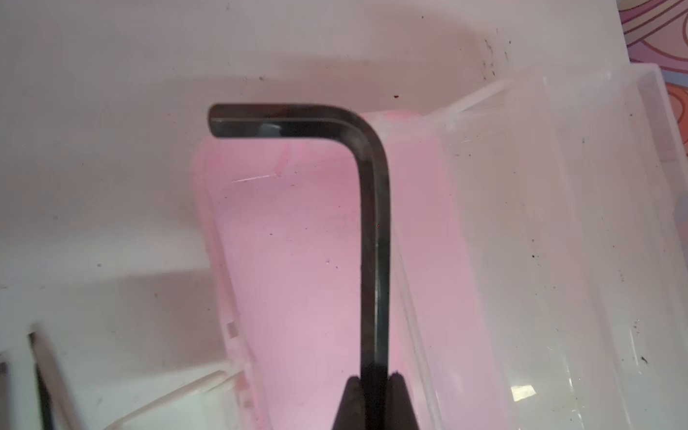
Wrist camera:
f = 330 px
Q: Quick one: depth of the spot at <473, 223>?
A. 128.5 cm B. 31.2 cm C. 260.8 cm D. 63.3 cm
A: B.
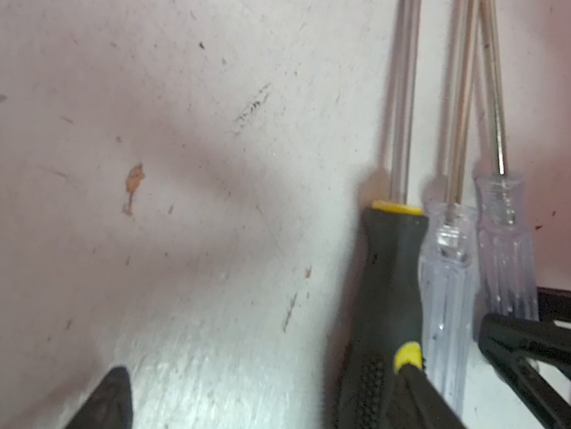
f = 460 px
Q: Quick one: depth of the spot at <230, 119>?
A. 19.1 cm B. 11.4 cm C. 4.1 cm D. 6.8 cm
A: B.
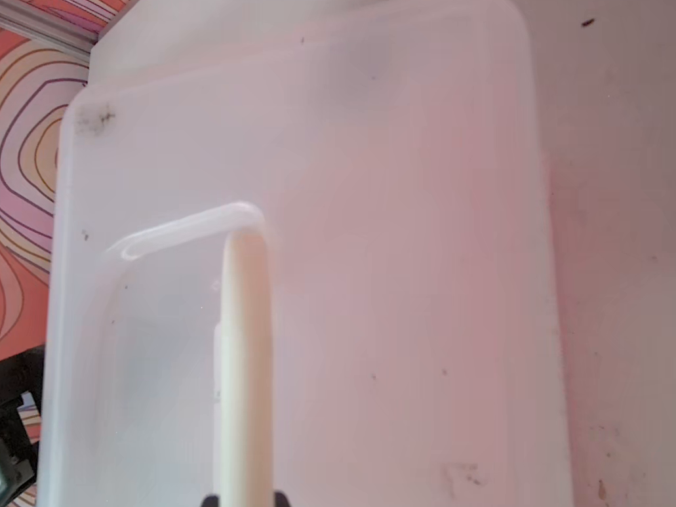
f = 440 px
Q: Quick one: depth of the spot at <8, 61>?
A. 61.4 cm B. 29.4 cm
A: A.
